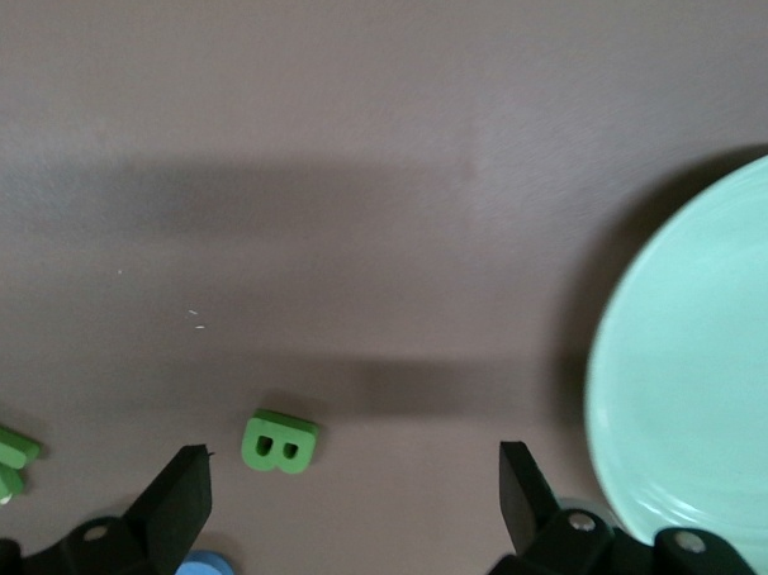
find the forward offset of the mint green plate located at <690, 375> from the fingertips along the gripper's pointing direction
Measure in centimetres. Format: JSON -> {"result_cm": 5.0}
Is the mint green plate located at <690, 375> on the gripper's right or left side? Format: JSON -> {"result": "right"}
